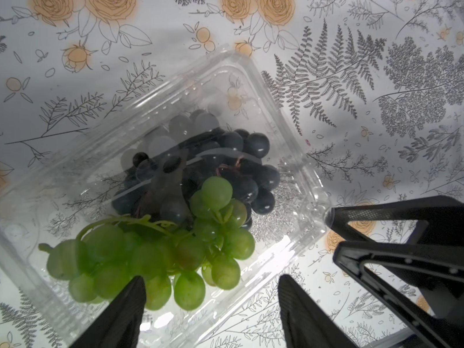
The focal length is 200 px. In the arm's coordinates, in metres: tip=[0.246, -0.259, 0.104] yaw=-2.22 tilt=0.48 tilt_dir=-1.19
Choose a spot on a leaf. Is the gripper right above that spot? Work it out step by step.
Leaf: at (137, 38)
Where the gripper would land: (184, 224)
Gap right in the image: about -0.036 m
Gap up in the image: about 0.151 m
Image right, in the arm's axes = (cos(yaw), sin(yaw)) = (cos(-2.22), sin(-2.22)) = (-0.605, -0.797)
Image up, in the arm's axes = (-sin(yaw), cos(yaw)) = (0.797, -0.605)
Move = gap right * image right + gap up * image up = -0.036 * (-0.605, -0.797) + 0.151 * (0.797, -0.605) = (0.142, -0.063) m
Target = tip + move = (0.246, -0.259) + (0.142, -0.063) = (0.388, -0.322) m
Length of the move = sqrt(0.142^2 + (-0.063)^2) = 0.155 m
Lined up (within 0.02 m)? 0.155 >= 0.02, so no
